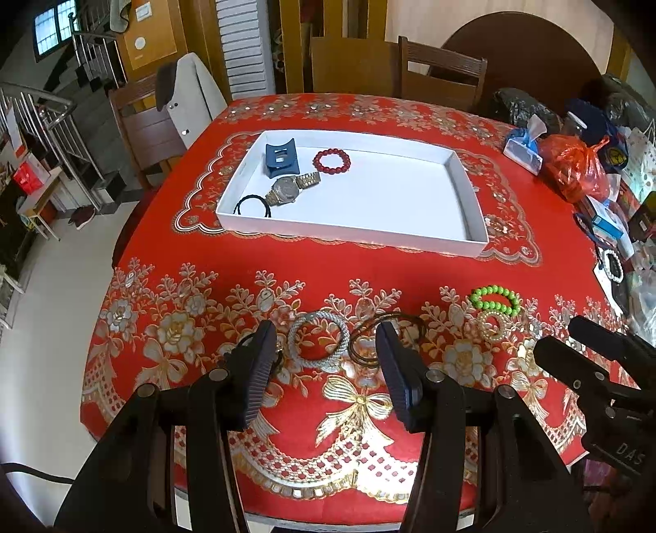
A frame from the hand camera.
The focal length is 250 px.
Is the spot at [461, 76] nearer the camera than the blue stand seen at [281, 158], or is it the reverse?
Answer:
The blue stand seen at [281, 158] is nearer.
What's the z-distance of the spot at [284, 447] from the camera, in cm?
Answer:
Its depth is about 18.3 cm.
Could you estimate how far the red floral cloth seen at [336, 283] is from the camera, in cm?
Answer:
Maybe 27.0 cm.
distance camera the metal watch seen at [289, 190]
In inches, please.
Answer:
Its depth is about 12.7 in.
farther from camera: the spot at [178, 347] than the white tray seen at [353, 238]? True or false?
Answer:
False
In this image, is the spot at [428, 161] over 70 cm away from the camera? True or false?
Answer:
False
